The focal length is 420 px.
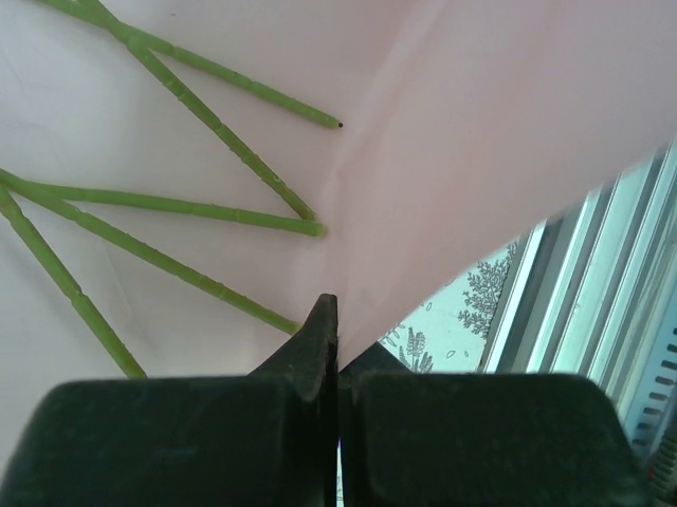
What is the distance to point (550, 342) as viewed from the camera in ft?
0.774

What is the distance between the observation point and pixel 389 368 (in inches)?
3.32

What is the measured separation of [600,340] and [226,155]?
0.779 ft

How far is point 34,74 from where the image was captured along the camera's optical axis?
0.146 m

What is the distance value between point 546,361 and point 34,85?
0.275m

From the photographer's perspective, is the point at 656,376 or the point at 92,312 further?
the point at 656,376

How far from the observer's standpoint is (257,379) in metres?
0.034

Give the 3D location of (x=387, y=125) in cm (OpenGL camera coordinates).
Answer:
(2.3, 5.7, -18.2)

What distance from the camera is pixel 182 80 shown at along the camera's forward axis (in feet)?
0.525

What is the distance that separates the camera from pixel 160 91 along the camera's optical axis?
0.521 feet

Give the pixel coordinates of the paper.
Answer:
(476, 137)

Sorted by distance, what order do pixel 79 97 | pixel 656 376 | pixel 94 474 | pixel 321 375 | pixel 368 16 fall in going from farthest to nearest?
pixel 656 376 > pixel 368 16 > pixel 79 97 > pixel 321 375 > pixel 94 474

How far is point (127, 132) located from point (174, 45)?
0.038m

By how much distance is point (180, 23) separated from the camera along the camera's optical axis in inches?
6.19

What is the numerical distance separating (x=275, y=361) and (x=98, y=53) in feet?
0.451

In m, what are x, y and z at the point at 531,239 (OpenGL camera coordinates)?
(0.106, 0.008, -0.222)

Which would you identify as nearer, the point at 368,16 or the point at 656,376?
the point at 368,16

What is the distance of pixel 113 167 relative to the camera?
0.158 meters
